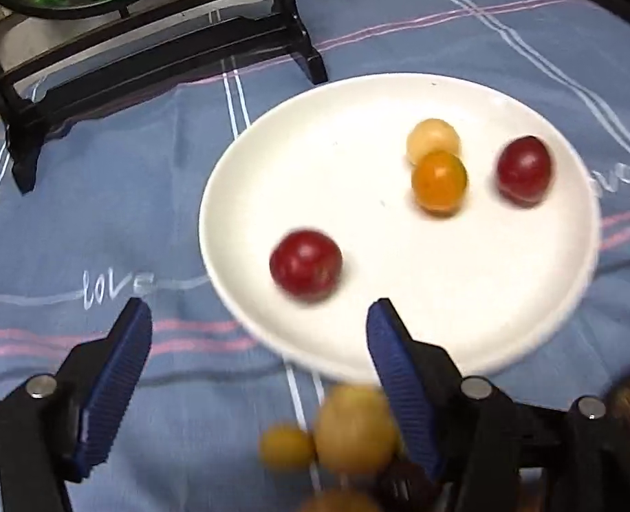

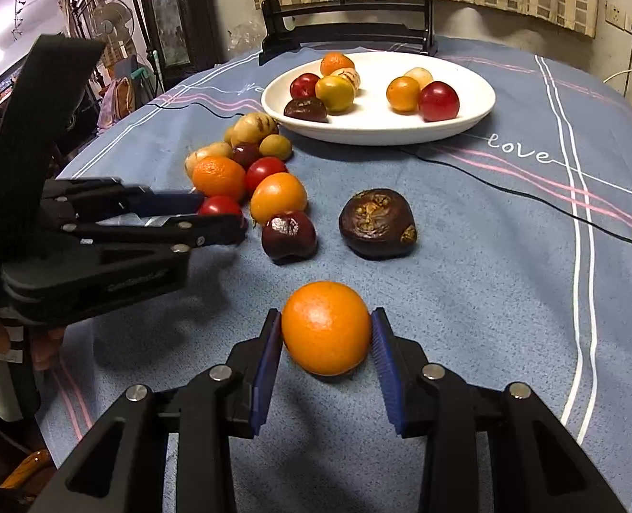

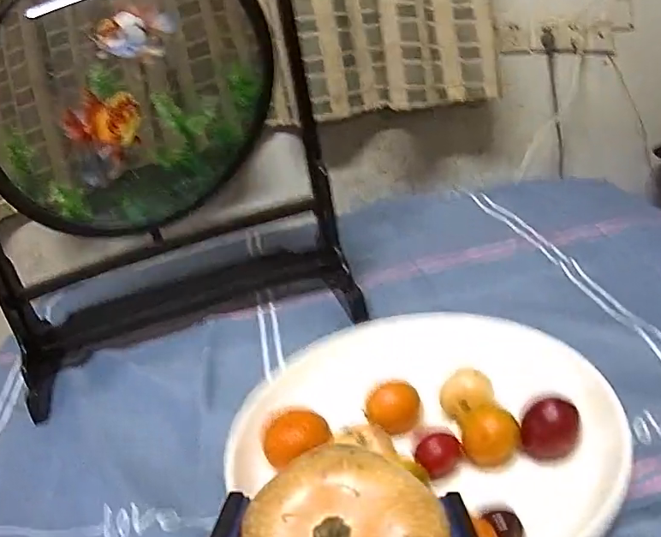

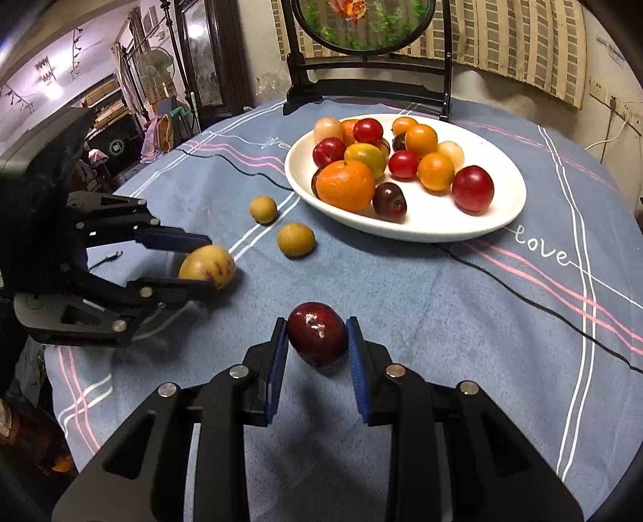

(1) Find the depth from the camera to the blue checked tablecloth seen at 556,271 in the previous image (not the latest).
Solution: 49.5 cm
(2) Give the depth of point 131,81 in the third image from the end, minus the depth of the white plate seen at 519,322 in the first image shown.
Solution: 117.8 cm
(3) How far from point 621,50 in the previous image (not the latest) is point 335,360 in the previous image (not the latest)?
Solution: 124.5 cm
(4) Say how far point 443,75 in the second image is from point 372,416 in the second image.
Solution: 37.7 cm
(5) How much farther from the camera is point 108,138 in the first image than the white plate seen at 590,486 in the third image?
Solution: 12.6 cm
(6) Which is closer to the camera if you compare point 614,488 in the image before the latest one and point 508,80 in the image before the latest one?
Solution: Point 614,488 in the image before the latest one
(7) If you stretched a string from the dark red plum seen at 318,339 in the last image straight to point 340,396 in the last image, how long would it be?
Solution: 4.6 cm
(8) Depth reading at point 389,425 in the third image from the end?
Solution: 11.0 cm
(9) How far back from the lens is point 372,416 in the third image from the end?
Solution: 11.4 cm
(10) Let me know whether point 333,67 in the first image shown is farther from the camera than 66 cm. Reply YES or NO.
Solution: NO
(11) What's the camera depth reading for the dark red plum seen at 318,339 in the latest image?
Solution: 10.3 cm
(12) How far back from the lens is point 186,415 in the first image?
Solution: 21.1 cm
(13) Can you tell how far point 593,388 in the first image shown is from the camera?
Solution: 18.5 cm
